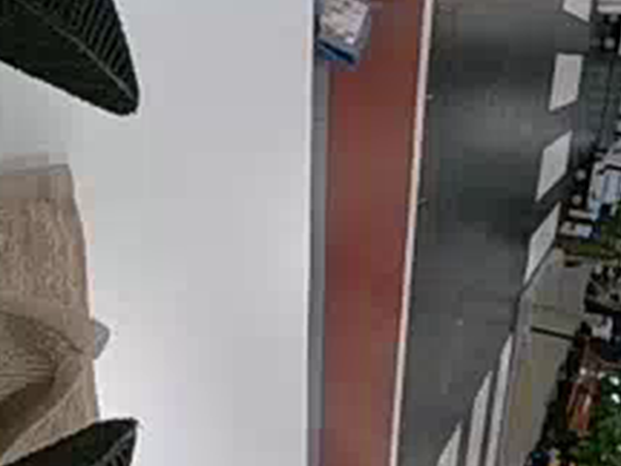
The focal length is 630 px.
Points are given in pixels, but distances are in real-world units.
need distance the spot at pixel column 421, row 294 to the spot at pixel column 271, row 234
=> About 3.15 metres apart.
Tell me the distance from the viewpoint to the spot at pixel column 421, row 294.
=> Around 3.51 metres.
Of the spot at pixel column 547, row 205 and the spot at pixel column 271, row 234, which one is farther from the camera?
=> That's the spot at pixel column 547, row 205.
i need the depth for the spot at pixel column 352, row 199
=> I'd say 2.55 metres.
What's the depth to the spot at pixel column 188, row 148?
=> Close to 0.36 metres.
Say the depth of the spot at pixel column 395, row 214.
=> Around 2.96 metres.
Between the spot at pixel column 547, row 205 and the spot at pixel column 395, row 214, what's the distance?
=> Around 4.76 metres, point to point.
Please tell me the depth of the spot at pixel column 432, row 254 as seen from the camera.
=> The depth is 3.57 metres.
